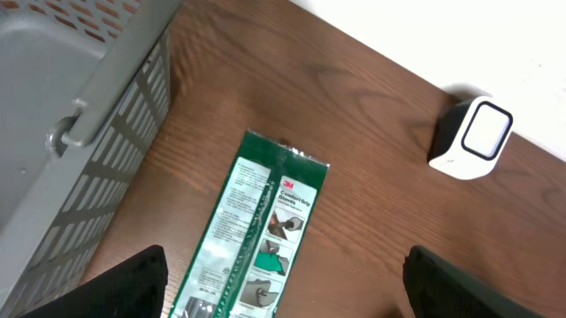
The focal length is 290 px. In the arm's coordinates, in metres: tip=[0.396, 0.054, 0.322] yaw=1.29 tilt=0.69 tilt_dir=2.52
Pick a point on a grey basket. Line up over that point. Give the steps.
Grey basket: pixel (97, 87)
Spot straight below the gripper: (221, 225)
Offset right in the picture: about -0.080 m
Offset up in the picture: about 0.075 m
Picture right, in the arm's axes = (cos(yaw), sin(yaw)) = (cos(1.29), sin(1.29)) = (0.277, 0.961)
Picture up, in the arm's axes = (-sin(yaw), cos(yaw)) = (-0.961, 0.277)
Move = offset right * picture right + offset up * picture up = -0.080 * (0.277, 0.961) + 0.075 * (-0.961, 0.277) = (-0.094, -0.056) m
New position = tip + move = (0.396, 0.054) + (-0.094, -0.056) = (0.302, -0.002) m
Distance to move = sqrt((-0.094)^2 + (-0.056)^2) = 0.109 m
Lined up before the move (within 0.02 m)? 0.109 >= 0.02, so no
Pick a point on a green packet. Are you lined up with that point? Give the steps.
Green packet: pixel (244, 257)
Spot straight below the gripper: (221, 225)
Offset right in the picture: about 0.033 m
Offset up in the picture: about -0.043 m
Picture right, in the arm's axes = (cos(yaw), sin(yaw)) = (cos(1.29), sin(1.29)) = (0.277, 0.961)
Picture up, in the arm's axes = (-sin(yaw), cos(yaw)) = (-0.961, 0.277)
Move = offset right * picture right + offset up * picture up = 0.033 * (0.277, 0.961) + (-0.043) * (-0.961, 0.277) = (0.050, 0.020) m
New position = tip + move = (0.396, 0.054) + (0.050, 0.020) = (0.446, 0.074) m
Distance to move = sqrt(0.050^2 + 0.020^2) = 0.054 m
Lined up (within 0.02 m)? 0.054 >= 0.02, so no
